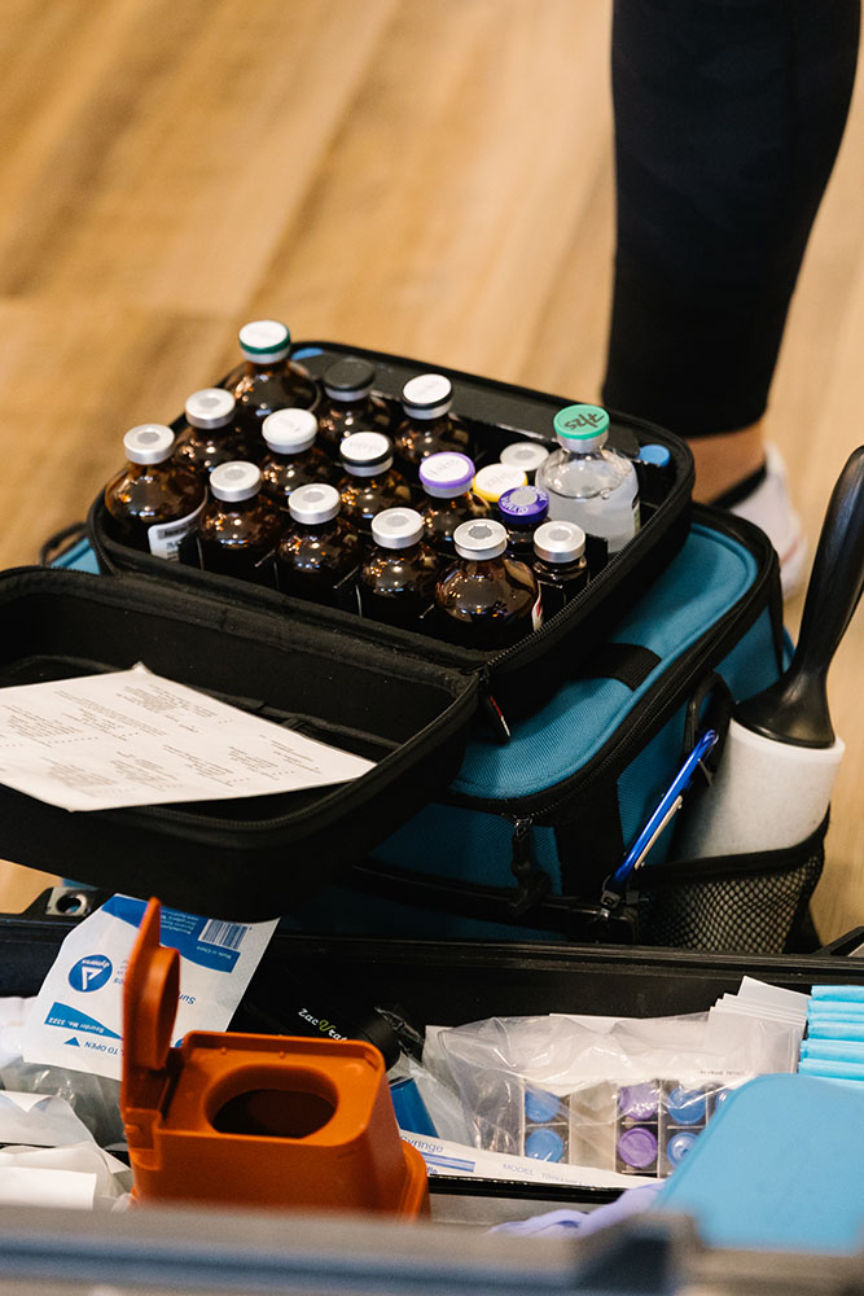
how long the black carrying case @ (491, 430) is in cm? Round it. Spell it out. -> Twenty-seven centimetres.
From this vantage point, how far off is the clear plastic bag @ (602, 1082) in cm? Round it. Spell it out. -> One hundred one centimetres.
